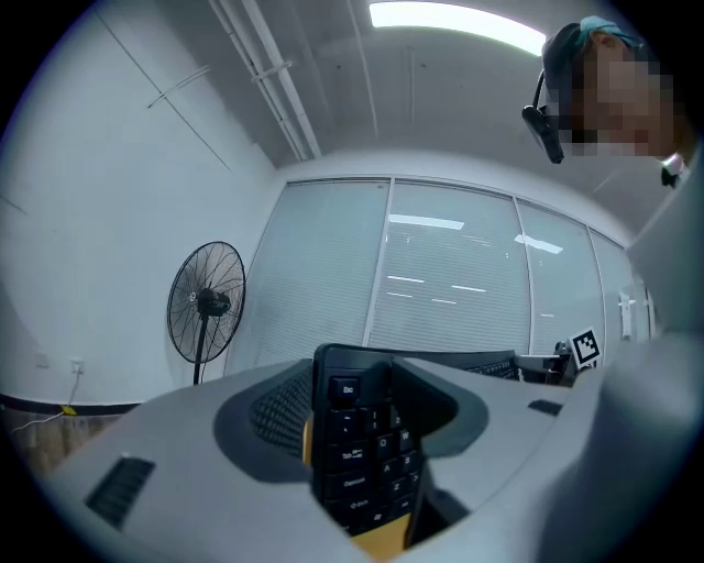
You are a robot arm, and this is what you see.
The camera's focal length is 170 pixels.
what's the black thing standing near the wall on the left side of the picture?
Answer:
it's a black standing fan with a round wire cage.
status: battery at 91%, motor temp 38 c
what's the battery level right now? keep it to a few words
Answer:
91%
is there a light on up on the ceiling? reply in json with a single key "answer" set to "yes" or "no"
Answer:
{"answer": "yes"}
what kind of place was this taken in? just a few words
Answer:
an indoor office-like room
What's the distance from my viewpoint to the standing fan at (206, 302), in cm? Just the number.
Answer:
81.3
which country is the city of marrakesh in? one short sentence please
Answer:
marrakesh is in morocco.
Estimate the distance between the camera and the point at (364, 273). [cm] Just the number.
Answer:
108.6
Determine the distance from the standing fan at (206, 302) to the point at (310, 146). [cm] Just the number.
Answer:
167.4
